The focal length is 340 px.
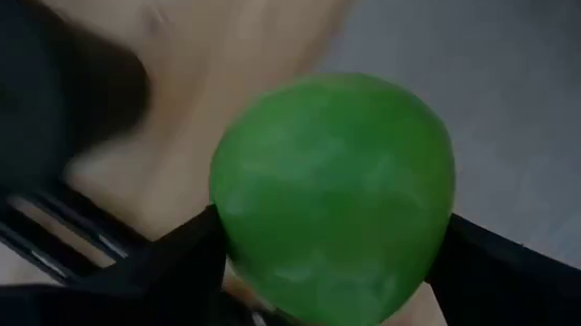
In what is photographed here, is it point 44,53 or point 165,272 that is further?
point 44,53

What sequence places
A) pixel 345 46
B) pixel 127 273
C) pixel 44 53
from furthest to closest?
1. pixel 345 46
2. pixel 44 53
3. pixel 127 273

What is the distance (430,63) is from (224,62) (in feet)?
0.48

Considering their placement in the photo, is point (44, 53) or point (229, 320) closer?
point (44, 53)

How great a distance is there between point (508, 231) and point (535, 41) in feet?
0.41

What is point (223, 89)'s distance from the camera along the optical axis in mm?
262

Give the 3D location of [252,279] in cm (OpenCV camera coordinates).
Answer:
(-1.1, 3.3, 9.7)

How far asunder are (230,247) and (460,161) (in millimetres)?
191

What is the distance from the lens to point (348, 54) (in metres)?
0.23

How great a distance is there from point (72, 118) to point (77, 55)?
3.6 cm

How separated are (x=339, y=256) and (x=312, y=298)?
16 millimetres

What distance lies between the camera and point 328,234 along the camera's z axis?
0.271 ft

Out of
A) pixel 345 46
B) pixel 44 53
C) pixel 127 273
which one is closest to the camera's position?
pixel 127 273

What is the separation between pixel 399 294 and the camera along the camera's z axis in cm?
8.9

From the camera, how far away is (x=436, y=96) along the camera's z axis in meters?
0.23

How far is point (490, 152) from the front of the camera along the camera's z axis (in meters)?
0.23

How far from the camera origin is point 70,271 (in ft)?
0.98

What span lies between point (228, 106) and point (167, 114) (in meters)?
0.05

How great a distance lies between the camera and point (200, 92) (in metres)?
0.27

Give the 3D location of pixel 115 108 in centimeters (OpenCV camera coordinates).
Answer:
(-11.3, -3.6, 22.3)

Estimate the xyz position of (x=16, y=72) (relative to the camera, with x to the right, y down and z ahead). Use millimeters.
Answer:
(-152, -50, 190)

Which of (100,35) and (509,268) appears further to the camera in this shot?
(100,35)

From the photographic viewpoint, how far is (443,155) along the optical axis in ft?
0.28
